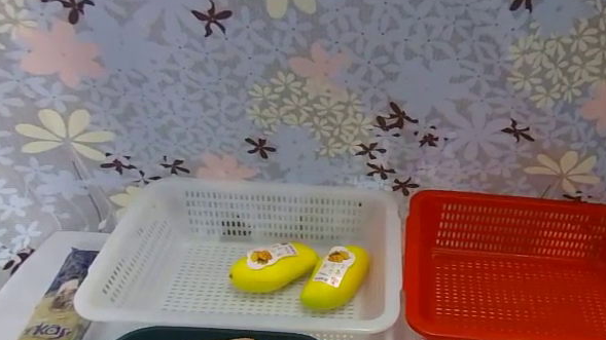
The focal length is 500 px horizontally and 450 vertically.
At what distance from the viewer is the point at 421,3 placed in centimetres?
49.8

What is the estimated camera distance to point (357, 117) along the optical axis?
616 mm

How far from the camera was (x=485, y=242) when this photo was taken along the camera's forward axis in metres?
0.71

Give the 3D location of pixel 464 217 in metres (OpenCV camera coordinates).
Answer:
(0.235, 0.075, 0.698)

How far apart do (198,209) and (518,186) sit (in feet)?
1.52

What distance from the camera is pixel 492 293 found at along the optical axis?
66.4cm

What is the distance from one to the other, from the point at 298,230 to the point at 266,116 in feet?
0.69

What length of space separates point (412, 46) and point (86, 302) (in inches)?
17.89

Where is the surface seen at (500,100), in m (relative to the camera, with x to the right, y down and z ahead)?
(0.225, -0.089, 0.552)

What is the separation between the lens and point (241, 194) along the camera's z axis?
2.444 ft

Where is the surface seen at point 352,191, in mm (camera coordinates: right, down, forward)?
(72, 34, 725)

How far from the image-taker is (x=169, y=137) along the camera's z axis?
692 millimetres

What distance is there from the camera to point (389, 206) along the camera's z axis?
678 millimetres

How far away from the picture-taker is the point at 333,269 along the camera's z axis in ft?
2.09

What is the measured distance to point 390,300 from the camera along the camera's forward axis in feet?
1.78
